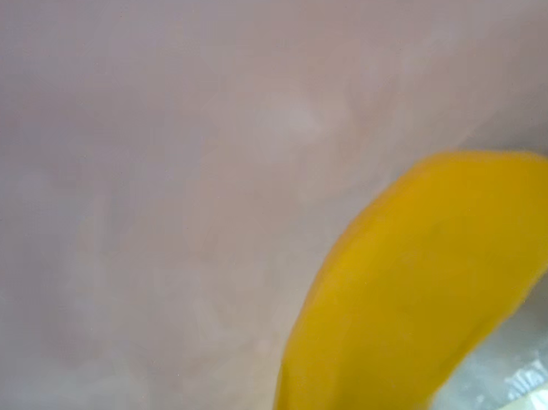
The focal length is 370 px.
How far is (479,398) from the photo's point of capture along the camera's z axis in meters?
0.12

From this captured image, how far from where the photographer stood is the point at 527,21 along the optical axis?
0.11 m

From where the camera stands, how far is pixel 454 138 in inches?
4.98

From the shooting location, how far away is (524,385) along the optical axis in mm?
112

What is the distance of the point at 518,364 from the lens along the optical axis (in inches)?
4.44

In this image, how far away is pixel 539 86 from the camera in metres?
0.11

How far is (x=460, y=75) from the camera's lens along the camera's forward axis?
125mm

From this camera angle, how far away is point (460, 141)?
0.12 metres

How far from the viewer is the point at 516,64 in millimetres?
115

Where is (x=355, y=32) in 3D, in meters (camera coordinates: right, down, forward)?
(0.033, -0.063, 0.150)
